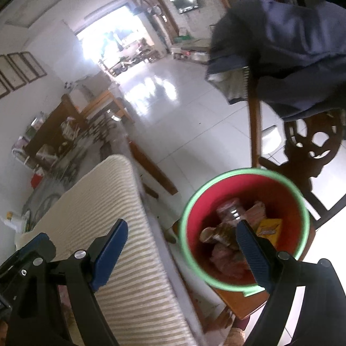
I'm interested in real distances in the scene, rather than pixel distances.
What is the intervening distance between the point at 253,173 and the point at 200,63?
283.8cm

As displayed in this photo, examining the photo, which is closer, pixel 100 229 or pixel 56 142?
pixel 100 229

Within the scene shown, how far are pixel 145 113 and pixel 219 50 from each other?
76.27 inches

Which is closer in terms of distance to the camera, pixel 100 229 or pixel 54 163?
pixel 100 229

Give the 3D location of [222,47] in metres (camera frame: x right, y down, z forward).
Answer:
(0.114, -0.306, 0.298)

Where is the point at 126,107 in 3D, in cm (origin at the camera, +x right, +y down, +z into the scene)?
(-78.9, -112.2, 255.7)

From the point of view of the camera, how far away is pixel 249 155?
108.3cm

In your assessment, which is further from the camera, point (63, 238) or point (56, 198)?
point (56, 198)

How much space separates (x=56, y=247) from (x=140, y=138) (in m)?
1.570

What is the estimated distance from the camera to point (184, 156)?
1.345 metres

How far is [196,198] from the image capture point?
0.329 meters

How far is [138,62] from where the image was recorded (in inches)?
170.39

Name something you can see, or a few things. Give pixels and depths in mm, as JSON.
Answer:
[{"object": "red bin", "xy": [245, 175], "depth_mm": 322}, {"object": "yellow drink carton", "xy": [269, 229], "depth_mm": 307}]

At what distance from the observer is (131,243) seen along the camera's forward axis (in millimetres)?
248

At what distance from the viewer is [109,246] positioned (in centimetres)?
8.3

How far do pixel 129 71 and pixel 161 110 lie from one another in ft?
12.126

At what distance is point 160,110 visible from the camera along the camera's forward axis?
6.485 ft

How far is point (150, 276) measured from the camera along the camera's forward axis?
0.204 meters
